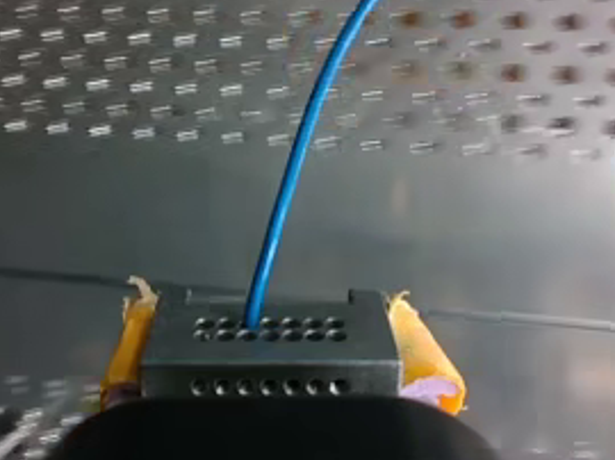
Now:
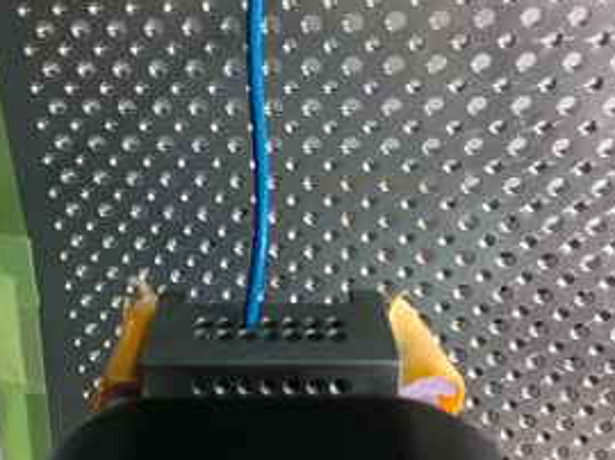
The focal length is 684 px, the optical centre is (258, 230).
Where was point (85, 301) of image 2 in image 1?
out of view
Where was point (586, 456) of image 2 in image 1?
out of view
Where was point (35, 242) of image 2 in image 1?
out of view
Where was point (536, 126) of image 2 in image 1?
out of view
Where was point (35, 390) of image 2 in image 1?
out of view
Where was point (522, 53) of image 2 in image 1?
out of view
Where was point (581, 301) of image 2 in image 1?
out of view
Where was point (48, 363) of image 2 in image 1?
out of view
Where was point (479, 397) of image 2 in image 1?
out of view
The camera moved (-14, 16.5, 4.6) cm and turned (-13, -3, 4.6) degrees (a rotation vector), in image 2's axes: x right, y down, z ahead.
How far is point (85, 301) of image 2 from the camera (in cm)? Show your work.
Same point in image 1: out of view, so can't triangulate
Depth ~ 42.4 cm
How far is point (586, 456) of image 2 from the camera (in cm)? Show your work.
Same point in image 1: out of view, so can't triangulate
Depth ~ 39.2 cm
